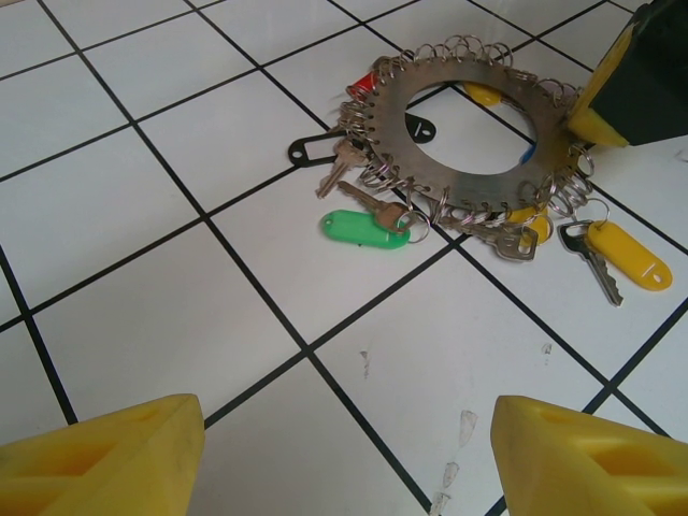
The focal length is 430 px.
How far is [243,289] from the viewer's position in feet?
0.72

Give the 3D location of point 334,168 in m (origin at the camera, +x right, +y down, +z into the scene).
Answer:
(-0.004, -0.057, 0.262)

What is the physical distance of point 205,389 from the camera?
19.1 centimetres

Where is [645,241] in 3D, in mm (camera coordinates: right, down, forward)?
(172, -11, 238)

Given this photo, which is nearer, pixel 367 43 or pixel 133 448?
pixel 133 448

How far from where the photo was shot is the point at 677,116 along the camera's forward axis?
0.705ft

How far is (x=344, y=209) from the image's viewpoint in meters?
0.25

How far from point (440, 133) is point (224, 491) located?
0.24m

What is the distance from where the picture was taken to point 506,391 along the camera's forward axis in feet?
0.63

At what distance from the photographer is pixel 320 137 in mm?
277

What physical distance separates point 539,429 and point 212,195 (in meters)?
0.22

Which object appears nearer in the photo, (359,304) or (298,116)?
(359,304)

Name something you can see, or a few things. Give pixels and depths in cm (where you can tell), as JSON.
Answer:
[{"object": "red tag", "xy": [362, 83], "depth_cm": 30.4}, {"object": "flat silvery metal ring", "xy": [464, 185]}]

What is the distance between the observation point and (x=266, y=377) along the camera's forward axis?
0.638 ft

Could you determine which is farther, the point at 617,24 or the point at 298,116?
the point at 617,24

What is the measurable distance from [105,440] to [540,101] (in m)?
0.32

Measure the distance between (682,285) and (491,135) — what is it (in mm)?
138

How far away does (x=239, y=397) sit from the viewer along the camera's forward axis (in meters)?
0.19
